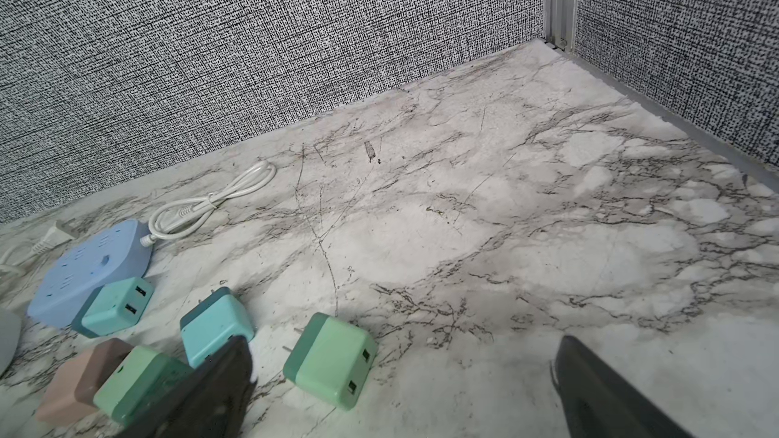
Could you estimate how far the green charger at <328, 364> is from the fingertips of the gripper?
~12.0 cm
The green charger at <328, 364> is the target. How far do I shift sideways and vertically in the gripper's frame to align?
left 4.6 cm, down 9.4 cm
